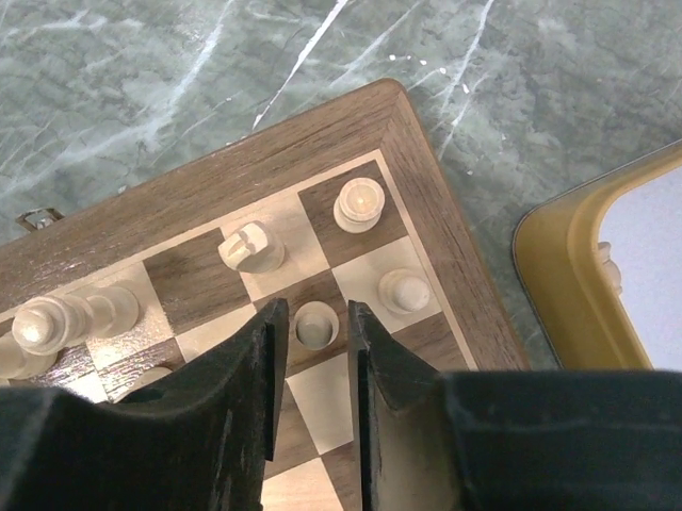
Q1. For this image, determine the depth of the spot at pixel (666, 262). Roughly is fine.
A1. It's 8 inches away.

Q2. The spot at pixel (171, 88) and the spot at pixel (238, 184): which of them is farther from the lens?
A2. the spot at pixel (171, 88)

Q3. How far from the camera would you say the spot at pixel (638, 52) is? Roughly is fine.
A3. 8 inches, roughly.

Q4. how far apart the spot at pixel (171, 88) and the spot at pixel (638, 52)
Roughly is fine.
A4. ~8 inches

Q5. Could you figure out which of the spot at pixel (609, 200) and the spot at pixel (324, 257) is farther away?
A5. Farther: the spot at pixel (324, 257)

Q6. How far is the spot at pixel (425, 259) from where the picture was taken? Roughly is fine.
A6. Roughly 7 inches.

